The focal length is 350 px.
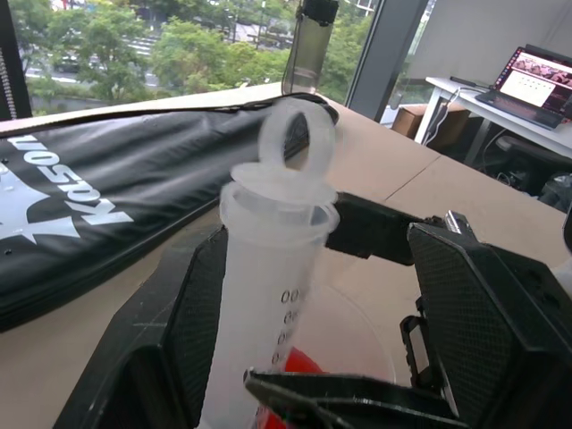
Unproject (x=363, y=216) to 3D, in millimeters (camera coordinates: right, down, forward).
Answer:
(29, 0, 137)

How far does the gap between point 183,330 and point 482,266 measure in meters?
0.060

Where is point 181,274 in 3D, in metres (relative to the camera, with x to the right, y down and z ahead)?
(-0.021, 0.012, 0.070)

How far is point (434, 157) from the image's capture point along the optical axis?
634mm

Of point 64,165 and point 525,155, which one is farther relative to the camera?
point 525,155

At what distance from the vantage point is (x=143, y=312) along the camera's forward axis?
0.063 metres

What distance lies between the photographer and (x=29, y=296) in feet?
0.707

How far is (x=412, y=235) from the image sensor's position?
4.29 inches

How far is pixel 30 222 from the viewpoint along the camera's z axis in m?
0.246

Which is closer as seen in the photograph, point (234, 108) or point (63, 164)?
point (63, 164)

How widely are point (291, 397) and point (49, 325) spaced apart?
196 millimetres

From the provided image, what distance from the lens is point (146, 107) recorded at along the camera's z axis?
1.551ft

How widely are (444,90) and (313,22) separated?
0.992 meters

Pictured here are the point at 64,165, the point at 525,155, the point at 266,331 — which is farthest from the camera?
the point at 525,155

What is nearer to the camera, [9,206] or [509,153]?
[9,206]

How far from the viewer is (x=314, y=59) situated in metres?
0.634

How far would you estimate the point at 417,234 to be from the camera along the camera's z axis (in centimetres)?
10.5

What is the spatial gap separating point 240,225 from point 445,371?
72mm

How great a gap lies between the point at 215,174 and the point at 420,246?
286 millimetres

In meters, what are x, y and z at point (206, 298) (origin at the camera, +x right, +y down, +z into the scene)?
(-0.018, 0.018, 0.077)

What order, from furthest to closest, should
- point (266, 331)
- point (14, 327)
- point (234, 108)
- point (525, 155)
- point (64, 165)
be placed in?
point (525, 155)
point (234, 108)
point (64, 165)
point (14, 327)
point (266, 331)

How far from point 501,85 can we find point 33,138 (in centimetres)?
157.3

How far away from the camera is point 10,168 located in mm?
276
